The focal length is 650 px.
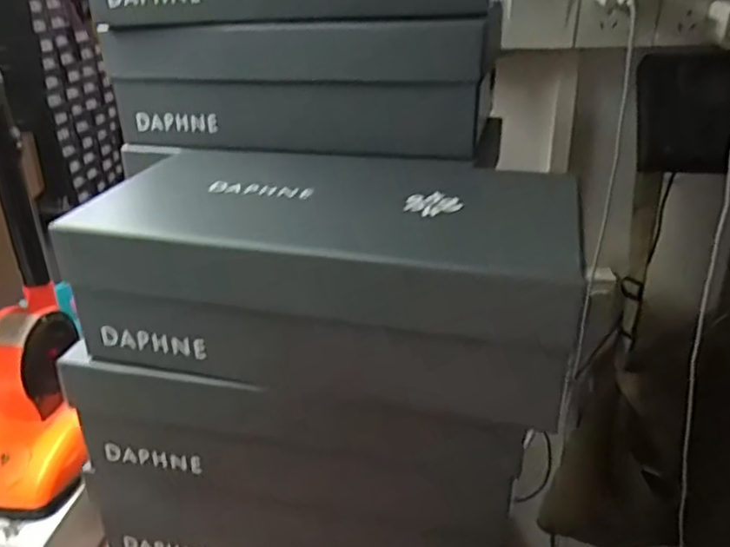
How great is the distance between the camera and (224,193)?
1.388ft

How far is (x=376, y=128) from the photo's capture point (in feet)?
1.629

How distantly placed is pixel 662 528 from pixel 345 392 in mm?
804

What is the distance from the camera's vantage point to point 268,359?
38.8 cm

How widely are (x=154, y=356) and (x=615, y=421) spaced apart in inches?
29.92

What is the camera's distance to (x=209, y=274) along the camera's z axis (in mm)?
367

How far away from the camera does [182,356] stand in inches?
15.72

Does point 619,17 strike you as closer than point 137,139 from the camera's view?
No

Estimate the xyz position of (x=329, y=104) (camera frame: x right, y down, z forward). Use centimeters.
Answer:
(-2.7, -13.0, 50.3)

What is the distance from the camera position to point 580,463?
1.019 meters

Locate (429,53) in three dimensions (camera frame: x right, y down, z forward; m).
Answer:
(0.045, -0.153, 0.457)

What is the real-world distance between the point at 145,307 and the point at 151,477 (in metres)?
0.144

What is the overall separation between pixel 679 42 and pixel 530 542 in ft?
2.564

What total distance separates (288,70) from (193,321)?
0.217m

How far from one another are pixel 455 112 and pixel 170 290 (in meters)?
0.235

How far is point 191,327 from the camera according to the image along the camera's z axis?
389mm

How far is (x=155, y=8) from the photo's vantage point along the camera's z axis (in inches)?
18.82

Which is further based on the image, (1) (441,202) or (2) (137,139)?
(2) (137,139)

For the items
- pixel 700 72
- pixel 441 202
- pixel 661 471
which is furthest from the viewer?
pixel 661 471

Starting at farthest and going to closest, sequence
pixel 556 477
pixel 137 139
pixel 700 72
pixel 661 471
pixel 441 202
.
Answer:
pixel 556 477 → pixel 661 471 → pixel 700 72 → pixel 137 139 → pixel 441 202

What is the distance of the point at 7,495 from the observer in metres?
0.766

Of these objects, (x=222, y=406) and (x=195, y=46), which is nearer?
(x=222, y=406)

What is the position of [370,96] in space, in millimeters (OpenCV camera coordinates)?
(4, -132, 490)
